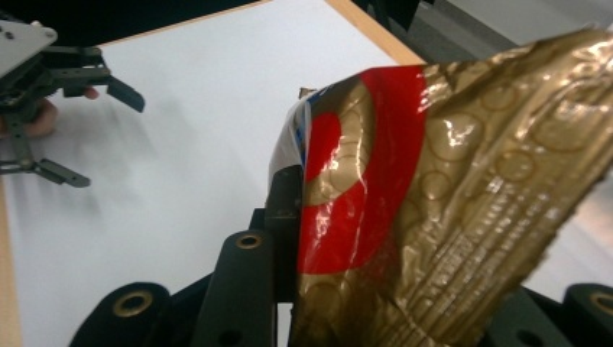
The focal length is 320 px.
<question>Tell me the distance between the camera and the bag at (464, 190). A rough figure will do.</question>
<answer>55 millimetres</answer>
<question>Along the camera's depth axis, how much farther is the spot at (472, 35) than the spot at (123, 284)? A rough figure will do.</question>
<answer>1300 millimetres</answer>
<question>how far away is the spot at (91, 256) from the camera in this shot
A rough figure will do.</question>
<answer>294 millimetres</answer>
<question>Tell me how much more distant the spot at (172, 58) is than the spot at (153, 331). A rough figure will do.</question>
<answer>386 millimetres</answer>
<question>Which has the larger depth value, the spot at (367, 57) or the spot at (185, 201)?</question>
<answer>the spot at (367, 57)</answer>
